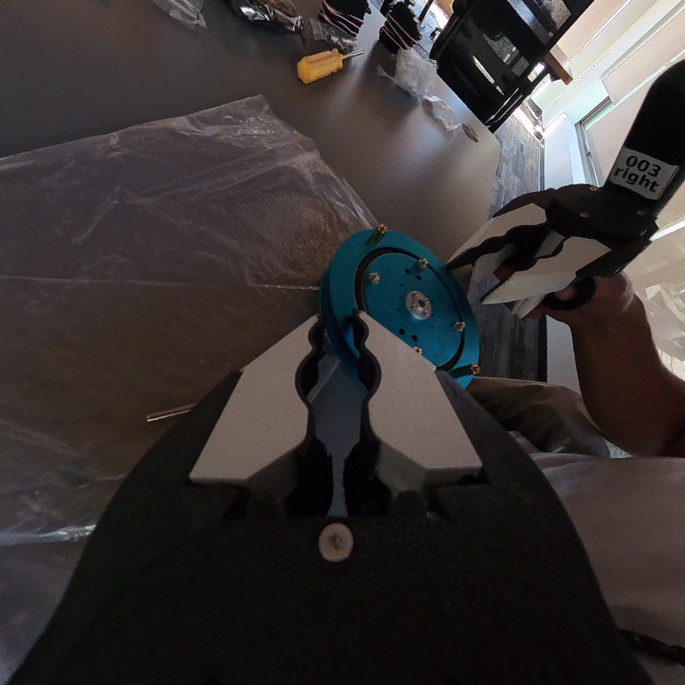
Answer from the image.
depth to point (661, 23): 2960 mm
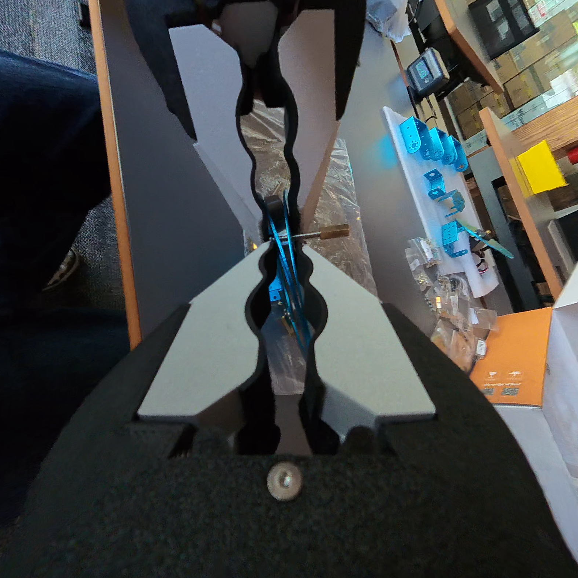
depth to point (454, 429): 62 mm
